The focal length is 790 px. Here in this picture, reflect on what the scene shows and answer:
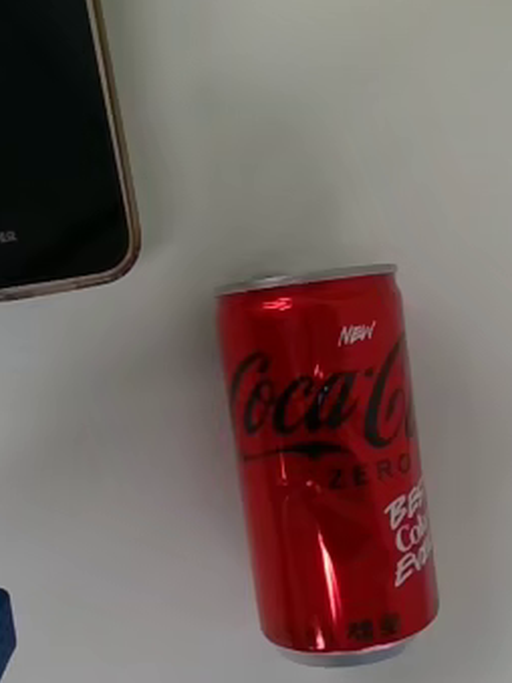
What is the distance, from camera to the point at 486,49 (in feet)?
0.88

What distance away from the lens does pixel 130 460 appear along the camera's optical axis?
0.24 meters

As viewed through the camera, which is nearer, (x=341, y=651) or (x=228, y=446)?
(x=341, y=651)

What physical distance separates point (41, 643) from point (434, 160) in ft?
0.65

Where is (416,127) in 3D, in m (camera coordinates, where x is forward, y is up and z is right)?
(0.263, 0.071, 0.053)

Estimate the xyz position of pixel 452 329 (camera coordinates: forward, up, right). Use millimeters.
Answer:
(266, 4, 67)

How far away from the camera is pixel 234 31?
248mm

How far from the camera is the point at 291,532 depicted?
0.680 ft

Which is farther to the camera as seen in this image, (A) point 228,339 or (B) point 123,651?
(B) point 123,651

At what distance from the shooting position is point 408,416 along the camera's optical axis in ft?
0.70

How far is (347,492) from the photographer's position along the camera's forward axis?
203mm

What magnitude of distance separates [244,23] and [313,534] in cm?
15.6

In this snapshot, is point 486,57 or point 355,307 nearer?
point 355,307

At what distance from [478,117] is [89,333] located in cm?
14.8

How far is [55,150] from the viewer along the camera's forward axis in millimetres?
198

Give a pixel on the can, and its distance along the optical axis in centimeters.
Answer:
(325, 464), 20.2 centimeters

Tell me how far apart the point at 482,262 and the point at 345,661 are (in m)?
0.14

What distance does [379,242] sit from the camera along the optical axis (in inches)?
10.21
